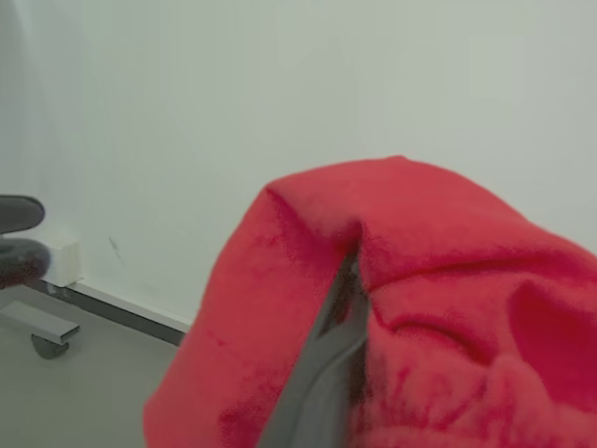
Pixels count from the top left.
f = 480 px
<question>Depth reading at point (576, 110)? Give it in inches.</question>
<answer>19.9 inches</answer>
<question>Depth reading at point (144, 130)? Give it in inches.</question>
<answer>34.2 inches</answer>
<question>Depth reading at point (273, 126)? Give it in inches.</question>
<answer>28.8 inches</answer>
<question>Depth reading at point (183, 288)? Give it in inches.</question>
<answer>37.2 inches</answer>
<question>Depth reading at point (111, 428)? Give it in inches.</question>
<answer>31.7 inches</answer>
